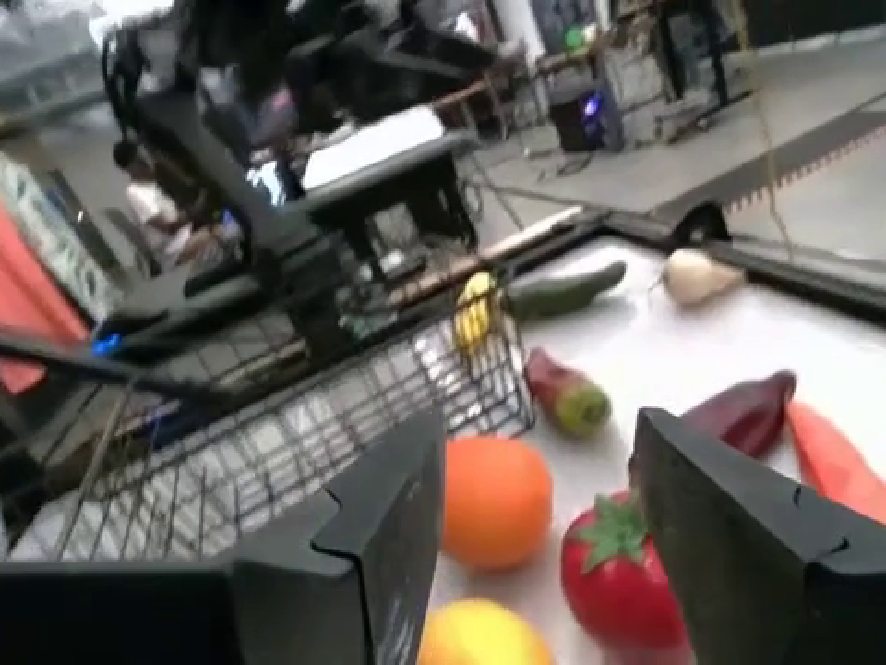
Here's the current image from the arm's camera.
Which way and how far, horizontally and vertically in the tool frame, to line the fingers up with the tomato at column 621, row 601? right 0.044 m and down 0.126 m
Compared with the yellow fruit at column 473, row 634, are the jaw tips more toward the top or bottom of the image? top
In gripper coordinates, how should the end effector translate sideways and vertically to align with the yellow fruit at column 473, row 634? left 0.015 m and down 0.147 m
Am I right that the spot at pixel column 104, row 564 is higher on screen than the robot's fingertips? no
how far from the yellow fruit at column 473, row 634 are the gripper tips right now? 0.175 m
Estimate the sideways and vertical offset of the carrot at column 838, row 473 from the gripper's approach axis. right 0.156 m and down 0.103 m
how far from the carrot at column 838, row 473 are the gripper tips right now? 0.235 m
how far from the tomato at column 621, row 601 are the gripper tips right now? 0.161 m
